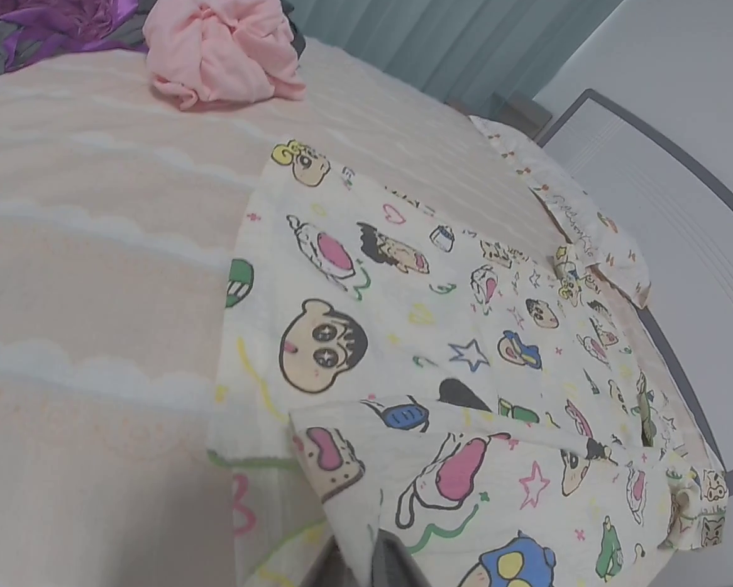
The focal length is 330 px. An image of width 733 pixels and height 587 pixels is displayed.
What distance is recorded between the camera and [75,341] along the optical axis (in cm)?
9.3

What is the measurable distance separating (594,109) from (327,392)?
157.7 centimetres

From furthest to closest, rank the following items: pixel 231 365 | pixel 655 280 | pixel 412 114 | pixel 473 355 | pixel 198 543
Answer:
1. pixel 655 280
2. pixel 412 114
3. pixel 473 355
4. pixel 231 365
5. pixel 198 543

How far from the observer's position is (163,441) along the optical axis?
0.290 ft

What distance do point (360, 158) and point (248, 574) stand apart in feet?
1.12

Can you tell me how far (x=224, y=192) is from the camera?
0.625 feet

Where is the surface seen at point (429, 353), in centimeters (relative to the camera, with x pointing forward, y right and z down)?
(17.5, 3.5, 3.2)

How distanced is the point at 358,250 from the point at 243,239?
7.4cm

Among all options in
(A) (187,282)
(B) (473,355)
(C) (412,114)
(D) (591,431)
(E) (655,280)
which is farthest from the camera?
(E) (655,280)

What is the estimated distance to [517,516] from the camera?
103mm

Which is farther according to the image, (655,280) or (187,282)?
(655,280)

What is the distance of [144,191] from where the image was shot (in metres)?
0.16

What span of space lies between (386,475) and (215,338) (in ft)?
0.28

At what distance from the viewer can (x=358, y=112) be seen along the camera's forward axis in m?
0.47

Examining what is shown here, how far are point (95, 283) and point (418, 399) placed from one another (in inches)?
5.60

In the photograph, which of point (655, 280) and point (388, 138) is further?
point (655, 280)

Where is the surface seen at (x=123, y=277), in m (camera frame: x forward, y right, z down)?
(0.121, -0.103, -0.011)

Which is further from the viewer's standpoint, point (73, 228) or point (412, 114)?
point (412, 114)

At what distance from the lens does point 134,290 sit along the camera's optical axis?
0.12 metres

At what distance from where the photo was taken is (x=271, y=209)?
196mm

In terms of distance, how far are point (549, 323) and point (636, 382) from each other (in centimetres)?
18.8

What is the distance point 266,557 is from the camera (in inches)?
2.90

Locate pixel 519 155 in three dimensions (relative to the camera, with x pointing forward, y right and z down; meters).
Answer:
(0.901, 0.442, -0.418)
